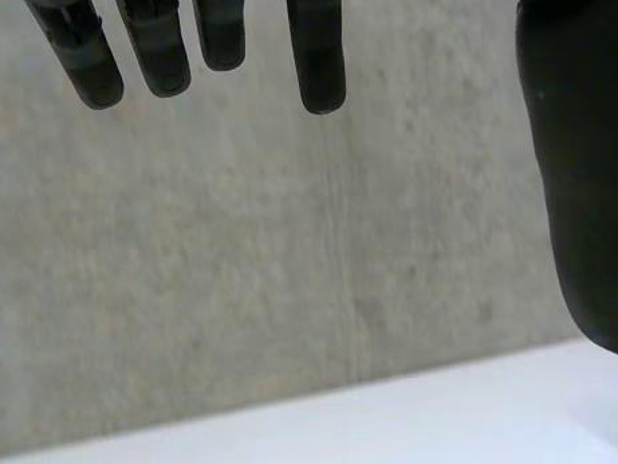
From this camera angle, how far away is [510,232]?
763 mm

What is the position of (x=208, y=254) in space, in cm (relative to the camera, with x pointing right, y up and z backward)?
(-12.7, -2.8, -67.1)

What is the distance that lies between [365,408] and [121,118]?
1.537ft

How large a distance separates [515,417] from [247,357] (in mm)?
340

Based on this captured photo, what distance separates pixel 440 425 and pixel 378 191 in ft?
1.004

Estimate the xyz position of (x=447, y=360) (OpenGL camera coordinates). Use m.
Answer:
(0.202, -0.188, -0.765)

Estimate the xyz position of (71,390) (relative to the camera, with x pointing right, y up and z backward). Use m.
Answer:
(-0.293, -0.197, -0.654)

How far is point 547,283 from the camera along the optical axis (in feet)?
2.582

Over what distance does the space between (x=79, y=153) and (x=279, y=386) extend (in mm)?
390

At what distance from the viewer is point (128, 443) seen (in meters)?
0.649

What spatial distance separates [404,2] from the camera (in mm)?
690

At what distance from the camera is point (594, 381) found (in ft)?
2.169

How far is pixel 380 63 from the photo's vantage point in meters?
0.692

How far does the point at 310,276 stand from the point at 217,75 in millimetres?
282

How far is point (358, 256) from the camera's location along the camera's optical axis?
0.716 metres

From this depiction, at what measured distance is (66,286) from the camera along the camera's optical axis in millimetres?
639

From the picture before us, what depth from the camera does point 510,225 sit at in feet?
2.499

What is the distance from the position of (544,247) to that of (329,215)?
339 mm
